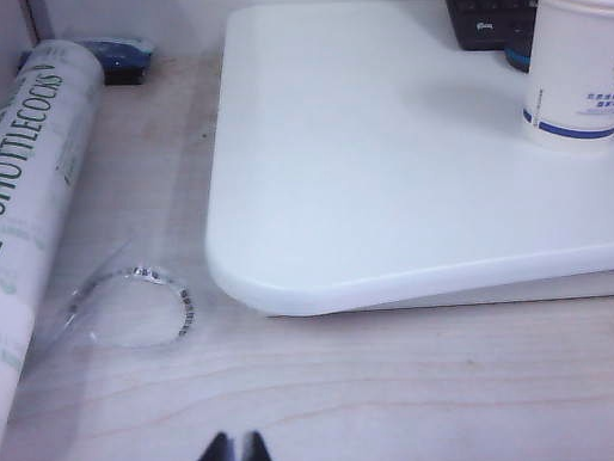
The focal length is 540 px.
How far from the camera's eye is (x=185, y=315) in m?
0.30

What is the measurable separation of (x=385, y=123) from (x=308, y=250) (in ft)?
0.47

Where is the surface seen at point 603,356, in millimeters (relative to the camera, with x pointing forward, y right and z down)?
(275, 148, 63)

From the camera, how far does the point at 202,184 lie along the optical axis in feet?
1.33

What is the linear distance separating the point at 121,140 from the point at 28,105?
0.10 metres

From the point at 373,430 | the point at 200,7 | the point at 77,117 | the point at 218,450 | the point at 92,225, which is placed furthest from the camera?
the point at 200,7

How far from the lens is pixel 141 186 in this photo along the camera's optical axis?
0.40 metres

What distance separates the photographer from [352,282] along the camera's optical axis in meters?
0.24

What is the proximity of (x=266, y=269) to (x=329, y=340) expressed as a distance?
6.1cm

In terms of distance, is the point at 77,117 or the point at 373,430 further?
the point at 77,117

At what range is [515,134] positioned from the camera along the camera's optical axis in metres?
0.35

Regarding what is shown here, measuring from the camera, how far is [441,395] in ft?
0.84

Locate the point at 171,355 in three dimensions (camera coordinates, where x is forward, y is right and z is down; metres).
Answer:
(0.274, -0.069, 0.063)

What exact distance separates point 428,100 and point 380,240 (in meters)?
0.17

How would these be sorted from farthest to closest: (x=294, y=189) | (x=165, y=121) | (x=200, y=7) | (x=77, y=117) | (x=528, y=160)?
1. (x=200, y=7)
2. (x=165, y=121)
3. (x=77, y=117)
4. (x=528, y=160)
5. (x=294, y=189)

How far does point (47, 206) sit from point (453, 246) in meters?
0.22

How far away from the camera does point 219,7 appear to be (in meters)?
0.61

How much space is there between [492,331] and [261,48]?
0.32 meters

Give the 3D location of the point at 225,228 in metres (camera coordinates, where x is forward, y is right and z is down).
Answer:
(0.272, -0.041, -0.001)

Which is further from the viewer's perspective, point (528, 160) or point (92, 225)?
point (92, 225)

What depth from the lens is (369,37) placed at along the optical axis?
0.51 meters

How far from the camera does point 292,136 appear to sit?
349 mm

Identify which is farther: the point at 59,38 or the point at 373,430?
the point at 59,38
